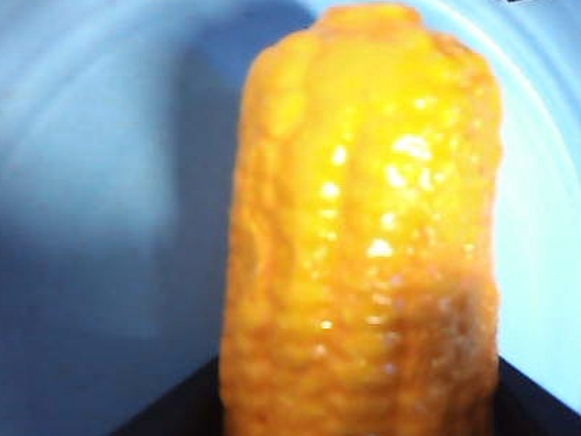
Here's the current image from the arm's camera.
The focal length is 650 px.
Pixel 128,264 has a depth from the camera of 16 cm.
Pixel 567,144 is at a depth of 18 cm.
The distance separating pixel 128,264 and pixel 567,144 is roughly 12 cm.
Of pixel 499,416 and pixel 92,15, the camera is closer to pixel 499,416.
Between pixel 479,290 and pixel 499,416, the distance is 2 cm.
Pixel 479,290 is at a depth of 11 cm.
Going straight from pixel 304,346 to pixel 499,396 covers 3 cm.
